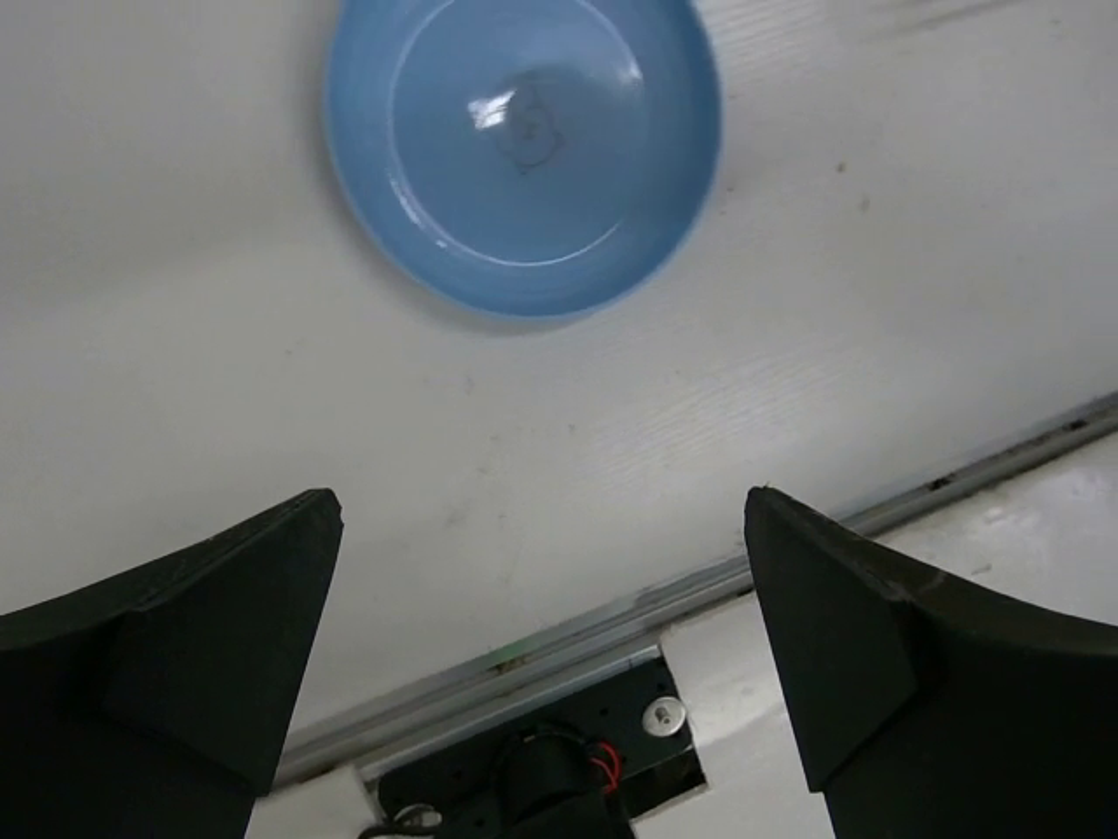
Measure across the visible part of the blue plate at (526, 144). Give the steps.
True span ≈ 19.2 cm
Edge pixels: (334, 159), (715, 159)
Span in pixels = 715 - 334 = 381 px
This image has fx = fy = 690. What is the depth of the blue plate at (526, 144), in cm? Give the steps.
Distance = focal length × true span / span in pixels = 690 × 19.2 / 381 = 34.8 cm
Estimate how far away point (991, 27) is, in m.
0.400
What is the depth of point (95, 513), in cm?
35.5
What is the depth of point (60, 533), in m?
0.354
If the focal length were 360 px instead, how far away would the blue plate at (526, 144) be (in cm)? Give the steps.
Distance = focal length × true span / span in pixels = 360 × 19.2 / 381 = 18.1 cm
